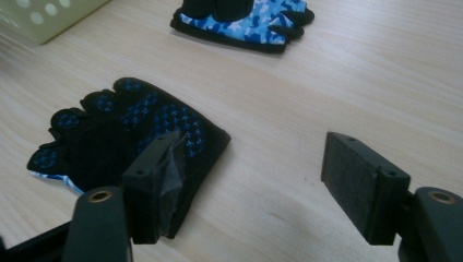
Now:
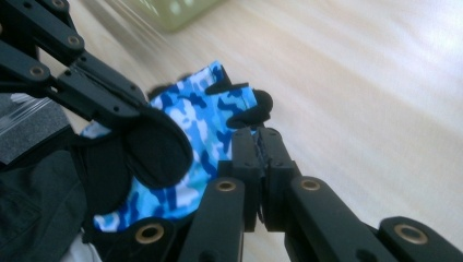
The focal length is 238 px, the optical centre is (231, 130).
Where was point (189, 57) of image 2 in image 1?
[60, 64]
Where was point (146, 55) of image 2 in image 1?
[12, 68]
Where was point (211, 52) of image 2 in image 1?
[82, 56]
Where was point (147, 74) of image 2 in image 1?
[13, 86]
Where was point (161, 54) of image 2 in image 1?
[29, 65]
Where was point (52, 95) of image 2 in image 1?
moved
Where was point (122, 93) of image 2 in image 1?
moved
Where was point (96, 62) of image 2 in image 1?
moved
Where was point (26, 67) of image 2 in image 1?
moved
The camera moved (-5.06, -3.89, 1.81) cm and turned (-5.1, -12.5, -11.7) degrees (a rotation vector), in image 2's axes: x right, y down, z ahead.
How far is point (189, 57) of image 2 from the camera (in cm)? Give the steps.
Same point in image 1: (60, 64)
Lens distortion: small
Corrected for the turn = (60, 64) rotated by (5.1, 12.5, 11.7) degrees = (141, 24)
Disparity in x = 141 − 189 = -48 px
Pixels from centre = 141 − 231 = -90 px
Depth = (focal length × move right − pixels from centre × move ahead) ÷ disparity = (238 × (-5.06) − (-90) × 1.81) ÷ (-48) = (-1204.28 − (-162.9)) ÷ (-48) = -1041.38 ÷ (-48) = 21.7 cm
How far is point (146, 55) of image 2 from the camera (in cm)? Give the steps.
Same point in image 1: (12, 68)
Lens distortion: small
Corrected for the turn = (12, 68) rotated by (5.1, 12.5, 11.7) degrees = (104, 22)
Disparity in x = 104 − 146 = -42 px
Pixels from centre = 104 − 231 = -127 px
Depth = (focal length × move right − pixels from centre × move ahead) ÷ disparity = (238 × (-5.06) − (-127) × 1.81) ÷ (-42) = (-1204.28 − (-229.87)) ÷ (-42) = -974.41 ÷ (-42) = 23.2 cm
